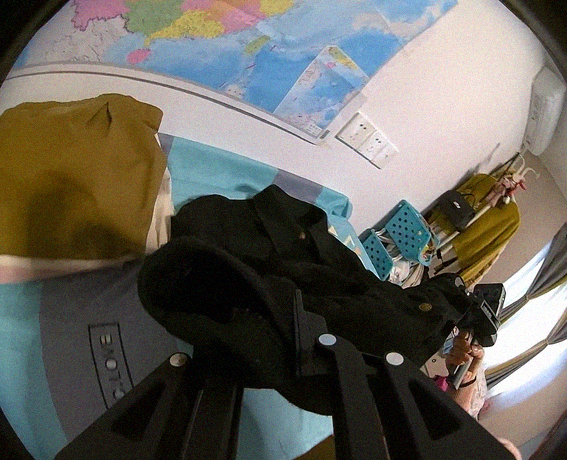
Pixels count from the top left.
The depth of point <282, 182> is 519 millimeters.
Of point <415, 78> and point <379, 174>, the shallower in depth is point <415, 78>.
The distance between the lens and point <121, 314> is 179 millimeters.
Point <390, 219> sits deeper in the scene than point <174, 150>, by 592 millimeters.
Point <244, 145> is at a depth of 410 millimeters.
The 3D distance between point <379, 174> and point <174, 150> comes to 609 millimeters.
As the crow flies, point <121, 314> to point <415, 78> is 712 millimeters.
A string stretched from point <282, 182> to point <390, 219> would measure 645 millimeters.
